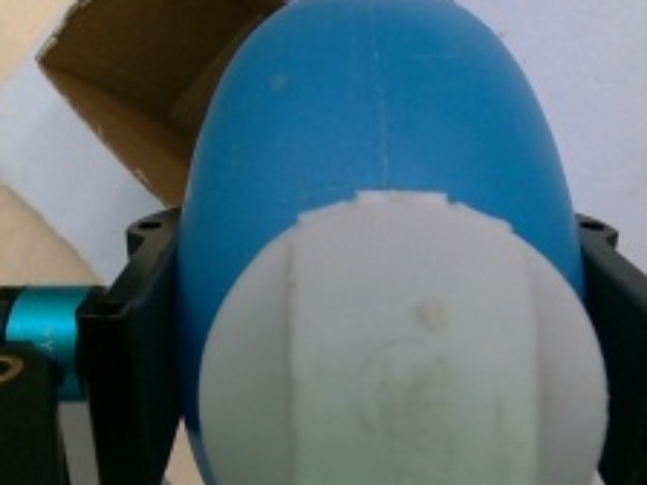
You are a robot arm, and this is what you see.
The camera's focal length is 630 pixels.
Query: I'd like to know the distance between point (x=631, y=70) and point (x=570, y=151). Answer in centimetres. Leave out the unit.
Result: 6.1
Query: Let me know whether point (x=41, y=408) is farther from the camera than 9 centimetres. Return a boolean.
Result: false
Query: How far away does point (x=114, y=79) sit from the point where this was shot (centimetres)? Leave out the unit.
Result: 34.1
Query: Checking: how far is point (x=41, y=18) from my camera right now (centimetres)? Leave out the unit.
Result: 46.1
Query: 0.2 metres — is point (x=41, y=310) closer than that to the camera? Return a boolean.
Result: true
